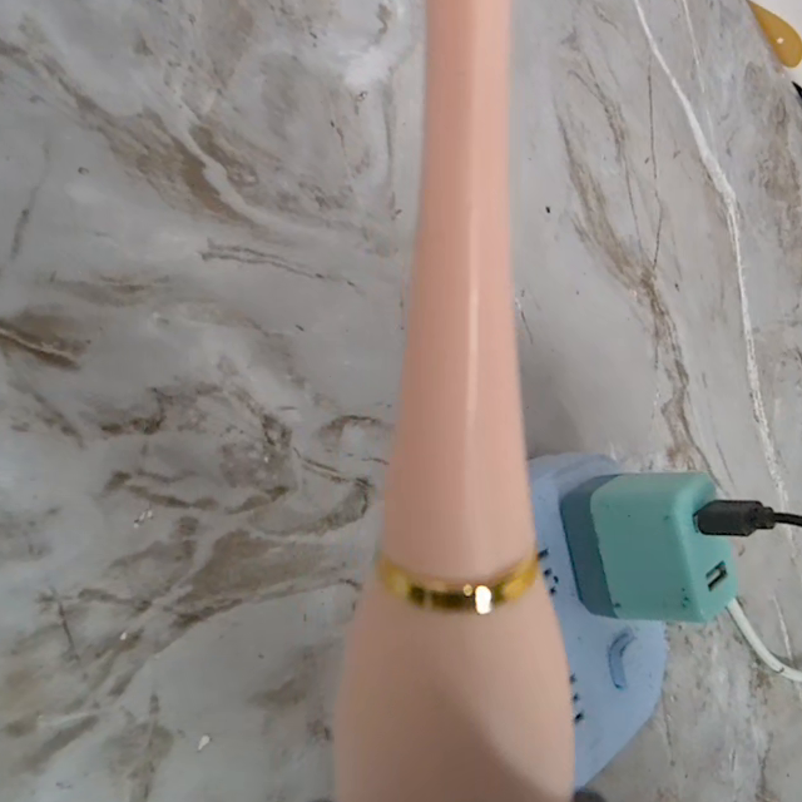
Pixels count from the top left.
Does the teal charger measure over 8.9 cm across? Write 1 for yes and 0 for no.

0

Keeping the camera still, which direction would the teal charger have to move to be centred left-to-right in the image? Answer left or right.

left

